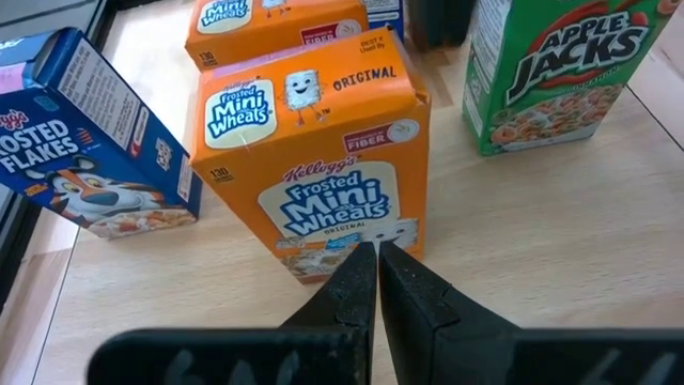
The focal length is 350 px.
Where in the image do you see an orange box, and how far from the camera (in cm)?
[320, 160], 10.8 cm

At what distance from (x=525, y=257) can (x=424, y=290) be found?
5.67 inches

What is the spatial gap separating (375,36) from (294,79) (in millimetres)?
28

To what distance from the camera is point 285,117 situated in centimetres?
10.0

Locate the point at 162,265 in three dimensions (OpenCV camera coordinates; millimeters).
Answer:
(-119, 46, 224)

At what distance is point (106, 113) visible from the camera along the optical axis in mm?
167

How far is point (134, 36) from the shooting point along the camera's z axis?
46.2cm

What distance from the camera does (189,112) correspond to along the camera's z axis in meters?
0.36

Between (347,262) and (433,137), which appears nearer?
(347,262)

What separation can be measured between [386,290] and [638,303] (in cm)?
15.8

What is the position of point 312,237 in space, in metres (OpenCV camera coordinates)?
(-0.014, 0.018, 0.147)

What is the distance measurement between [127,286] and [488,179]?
24.0 centimetres

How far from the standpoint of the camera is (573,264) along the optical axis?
0.599 ft

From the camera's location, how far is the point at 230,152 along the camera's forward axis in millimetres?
100

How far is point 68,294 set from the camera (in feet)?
0.74

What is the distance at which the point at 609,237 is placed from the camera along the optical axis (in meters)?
0.19

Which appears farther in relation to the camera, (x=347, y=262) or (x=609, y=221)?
(x=609, y=221)

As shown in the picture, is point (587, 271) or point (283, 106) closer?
point (283, 106)
